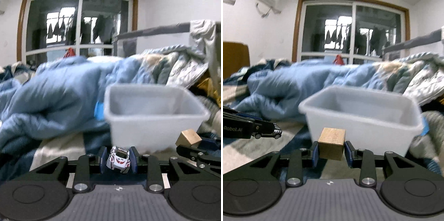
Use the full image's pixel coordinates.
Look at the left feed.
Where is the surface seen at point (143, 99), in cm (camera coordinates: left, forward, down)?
(-10.9, 41.3, -3.9)

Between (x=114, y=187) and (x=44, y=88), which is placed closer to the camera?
(x=114, y=187)

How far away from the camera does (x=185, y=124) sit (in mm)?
264

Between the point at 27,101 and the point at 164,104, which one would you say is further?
the point at 164,104

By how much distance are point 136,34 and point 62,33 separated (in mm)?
1721

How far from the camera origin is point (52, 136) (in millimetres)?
351

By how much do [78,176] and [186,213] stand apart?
0.208 feet

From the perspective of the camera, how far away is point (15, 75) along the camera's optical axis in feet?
1.842

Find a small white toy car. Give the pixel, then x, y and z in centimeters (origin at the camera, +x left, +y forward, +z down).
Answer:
[119, 159], at (-0.9, 13.1, 5.3)

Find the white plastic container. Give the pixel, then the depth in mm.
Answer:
[152,129], 272 mm

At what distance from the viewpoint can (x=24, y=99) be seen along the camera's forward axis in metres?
0.314

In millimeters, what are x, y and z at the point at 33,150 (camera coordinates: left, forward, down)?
(239, 326, 117)

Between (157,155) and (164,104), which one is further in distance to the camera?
(164,104)

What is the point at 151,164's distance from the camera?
0.086 meters

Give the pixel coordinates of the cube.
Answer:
(188, 136)

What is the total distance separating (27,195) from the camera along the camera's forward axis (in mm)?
43

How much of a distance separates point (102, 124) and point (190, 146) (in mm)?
289

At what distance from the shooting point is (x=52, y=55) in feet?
6.780

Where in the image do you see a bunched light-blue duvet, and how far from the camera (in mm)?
[50,105], 344 mm

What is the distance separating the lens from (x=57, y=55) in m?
2.115
